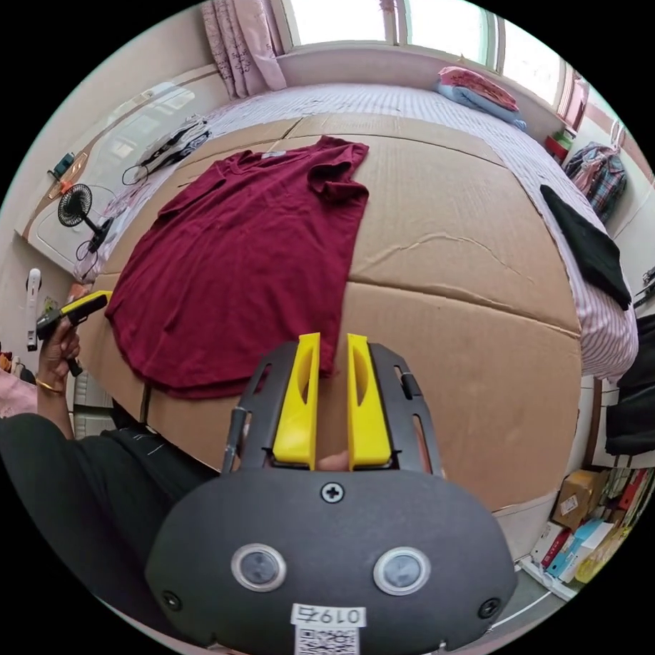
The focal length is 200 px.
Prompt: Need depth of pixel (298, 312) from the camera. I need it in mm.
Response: ~229 mm

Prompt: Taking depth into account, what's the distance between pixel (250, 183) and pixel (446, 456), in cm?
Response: ~56 cm

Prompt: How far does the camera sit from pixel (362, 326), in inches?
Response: ~9 in

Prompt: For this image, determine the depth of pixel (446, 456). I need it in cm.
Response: ~16 cm

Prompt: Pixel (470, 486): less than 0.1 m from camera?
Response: nope

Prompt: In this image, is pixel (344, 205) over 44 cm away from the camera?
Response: nope

